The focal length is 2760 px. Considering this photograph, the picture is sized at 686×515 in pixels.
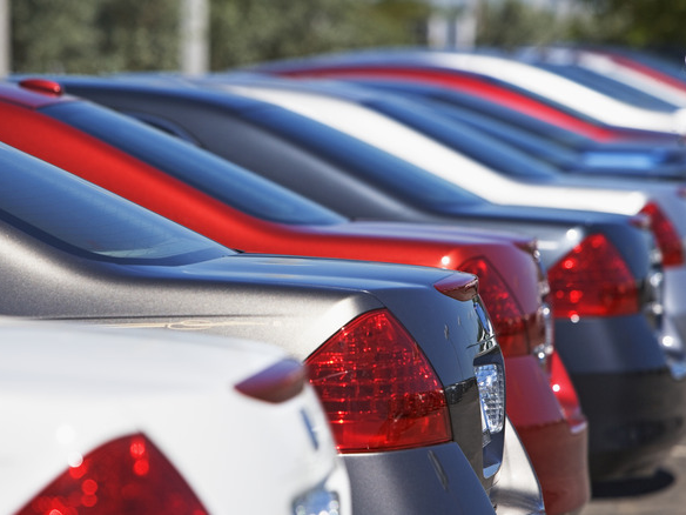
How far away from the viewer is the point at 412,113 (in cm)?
1311

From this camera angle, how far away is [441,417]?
569cm

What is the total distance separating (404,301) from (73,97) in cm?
374

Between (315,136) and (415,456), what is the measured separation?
472cm

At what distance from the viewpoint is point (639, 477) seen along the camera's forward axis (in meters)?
12.3

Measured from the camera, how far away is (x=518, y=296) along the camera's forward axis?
24.8 feet

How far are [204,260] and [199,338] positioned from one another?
5.64ft

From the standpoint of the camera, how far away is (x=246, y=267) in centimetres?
621

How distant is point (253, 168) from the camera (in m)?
9.92

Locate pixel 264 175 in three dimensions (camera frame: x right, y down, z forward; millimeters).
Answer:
(-280, -293, 9909)

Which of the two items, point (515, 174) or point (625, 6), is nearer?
point (515, 174)

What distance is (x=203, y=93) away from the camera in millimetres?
10260

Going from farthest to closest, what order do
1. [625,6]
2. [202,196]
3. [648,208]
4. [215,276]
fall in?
[625,6], [648,208], [202,196], [215,276]

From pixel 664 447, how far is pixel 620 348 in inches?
25.7

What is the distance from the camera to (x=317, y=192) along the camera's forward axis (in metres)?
9.79

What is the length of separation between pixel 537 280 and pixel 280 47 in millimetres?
37551

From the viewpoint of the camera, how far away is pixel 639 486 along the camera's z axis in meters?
12.0

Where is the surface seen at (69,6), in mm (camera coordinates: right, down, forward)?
(-2940, -2700, 29757)

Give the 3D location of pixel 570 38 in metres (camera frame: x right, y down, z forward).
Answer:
(6.14, -5.92, 74.69)

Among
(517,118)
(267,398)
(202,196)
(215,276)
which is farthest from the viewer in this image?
(517,118)

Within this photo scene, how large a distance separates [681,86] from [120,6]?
9.58 m

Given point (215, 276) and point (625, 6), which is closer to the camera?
point (215, 276)

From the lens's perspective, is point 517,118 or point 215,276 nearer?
point 215,276
